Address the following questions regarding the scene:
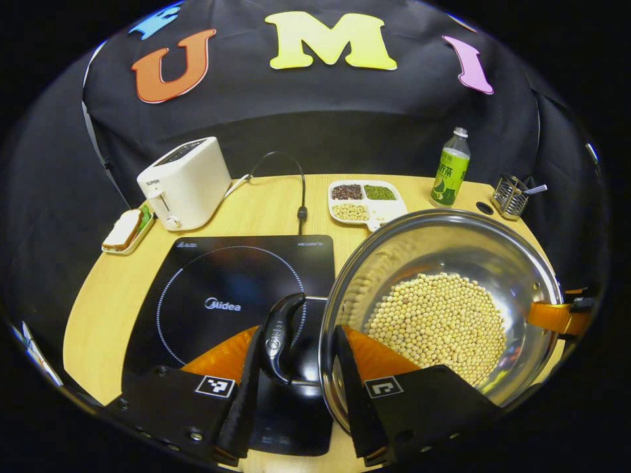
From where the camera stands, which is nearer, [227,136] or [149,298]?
[149,298]

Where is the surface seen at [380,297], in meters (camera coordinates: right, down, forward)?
(0.065, 0.068, 0.191)

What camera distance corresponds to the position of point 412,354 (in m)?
0.15

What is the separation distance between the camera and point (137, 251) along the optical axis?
344 mm

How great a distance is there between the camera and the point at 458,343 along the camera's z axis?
14.5 cm

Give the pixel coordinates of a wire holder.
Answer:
(511, 195)

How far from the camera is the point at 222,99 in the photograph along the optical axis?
41.3 centimetres

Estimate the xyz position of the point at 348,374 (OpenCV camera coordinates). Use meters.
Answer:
(0.016, 0.071, 0.076)

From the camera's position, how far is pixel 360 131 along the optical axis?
1.678 feet

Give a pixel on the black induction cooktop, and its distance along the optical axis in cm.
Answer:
(223, 279), 25.0 cm

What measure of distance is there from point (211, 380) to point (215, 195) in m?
0.46

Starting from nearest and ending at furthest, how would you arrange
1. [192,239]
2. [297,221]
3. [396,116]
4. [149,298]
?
[149,298]
[192,239]
[297,221]
[396,116]

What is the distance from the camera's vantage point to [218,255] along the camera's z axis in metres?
0.28

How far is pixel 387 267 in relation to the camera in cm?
19.0

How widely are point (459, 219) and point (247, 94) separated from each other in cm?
57.2

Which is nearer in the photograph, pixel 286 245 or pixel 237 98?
pixel 286 245

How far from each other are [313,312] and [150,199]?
37.3 centimetres

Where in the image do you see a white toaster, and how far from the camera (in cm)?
(183,180), 31.4 cm

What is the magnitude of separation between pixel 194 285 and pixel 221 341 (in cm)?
9.8

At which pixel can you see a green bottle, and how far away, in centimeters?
(449, 167), 33.1 centimeters

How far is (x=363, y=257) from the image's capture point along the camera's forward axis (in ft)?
0.53

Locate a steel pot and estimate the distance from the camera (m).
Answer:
[446,243], 0.195 m
